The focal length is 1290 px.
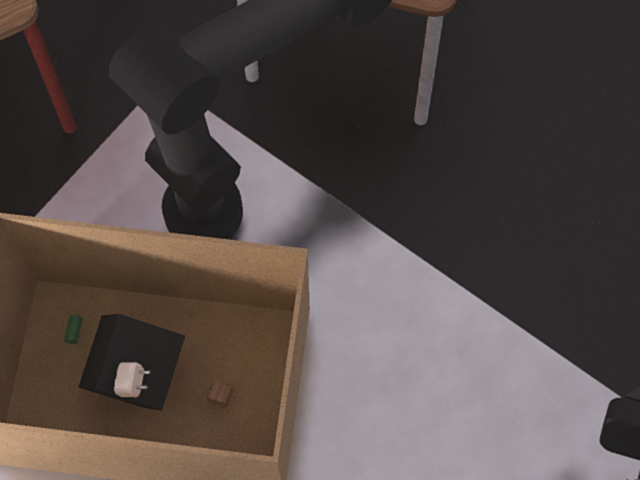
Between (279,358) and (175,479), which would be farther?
(279,358)

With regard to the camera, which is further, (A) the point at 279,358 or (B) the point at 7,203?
(B) the point at 7,203

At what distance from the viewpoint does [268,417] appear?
1689 mm

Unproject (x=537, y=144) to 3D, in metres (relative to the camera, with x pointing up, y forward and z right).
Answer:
(0.204, 2.759, 0.464)

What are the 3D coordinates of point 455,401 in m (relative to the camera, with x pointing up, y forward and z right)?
(-0.212, 1.699, 0.178)

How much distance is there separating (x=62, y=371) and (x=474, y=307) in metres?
0.558

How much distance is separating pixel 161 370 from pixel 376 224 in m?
1.142

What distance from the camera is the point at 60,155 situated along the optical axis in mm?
2754

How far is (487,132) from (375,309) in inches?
43.69

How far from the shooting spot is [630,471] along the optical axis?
1.663 meters

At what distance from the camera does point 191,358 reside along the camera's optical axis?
172.0cm

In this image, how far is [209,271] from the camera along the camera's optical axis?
1.643 meters

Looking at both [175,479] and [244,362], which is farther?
[244,362]

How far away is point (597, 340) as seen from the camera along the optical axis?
2.592m

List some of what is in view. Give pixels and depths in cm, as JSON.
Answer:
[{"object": "plug", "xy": [129, 379], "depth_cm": 155.9}]

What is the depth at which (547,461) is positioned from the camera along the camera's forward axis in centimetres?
166.8

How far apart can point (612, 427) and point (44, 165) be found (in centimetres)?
165.4

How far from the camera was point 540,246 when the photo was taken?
8.760 ft
